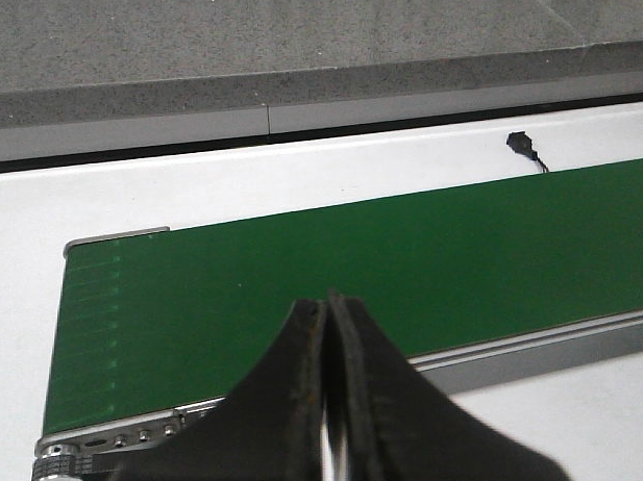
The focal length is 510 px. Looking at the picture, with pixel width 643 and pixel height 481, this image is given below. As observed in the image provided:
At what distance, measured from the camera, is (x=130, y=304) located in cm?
36.6

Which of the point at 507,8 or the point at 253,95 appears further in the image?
the point at 507,8

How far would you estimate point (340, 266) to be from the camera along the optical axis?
393 mm

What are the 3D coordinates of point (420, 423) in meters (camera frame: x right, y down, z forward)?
(0.013, 0.024, 0.068)

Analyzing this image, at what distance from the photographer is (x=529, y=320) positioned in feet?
1.184

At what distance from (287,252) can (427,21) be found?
38.1 cm

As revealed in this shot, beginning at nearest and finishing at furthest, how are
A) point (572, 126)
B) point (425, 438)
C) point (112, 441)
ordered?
1. point (425, 438)
2. point (112, 441)
3. point (572, 126)

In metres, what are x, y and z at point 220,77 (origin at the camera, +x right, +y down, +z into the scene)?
(-0.104, -0.167, 0.519)

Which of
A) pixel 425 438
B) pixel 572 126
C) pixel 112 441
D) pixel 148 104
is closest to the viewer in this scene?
pixel 425 438

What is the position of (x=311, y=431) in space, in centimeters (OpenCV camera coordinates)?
(-0.1, 2.5, 6.8)

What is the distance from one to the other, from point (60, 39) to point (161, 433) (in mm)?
460

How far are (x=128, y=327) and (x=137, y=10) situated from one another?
0.437 metres

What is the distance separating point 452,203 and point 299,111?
0.747 ft

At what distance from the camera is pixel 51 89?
49.7cm

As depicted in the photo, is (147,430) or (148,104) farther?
(148,104)

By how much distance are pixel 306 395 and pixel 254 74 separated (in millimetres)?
493

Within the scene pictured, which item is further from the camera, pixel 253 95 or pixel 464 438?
pixel 253 95

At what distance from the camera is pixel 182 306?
0.366m

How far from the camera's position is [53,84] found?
0.501 m

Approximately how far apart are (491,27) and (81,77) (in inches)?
18.16

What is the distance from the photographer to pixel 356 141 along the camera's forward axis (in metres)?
0.606

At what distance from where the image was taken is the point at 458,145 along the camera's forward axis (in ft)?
1.982

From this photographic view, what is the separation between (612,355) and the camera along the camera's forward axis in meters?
0.415
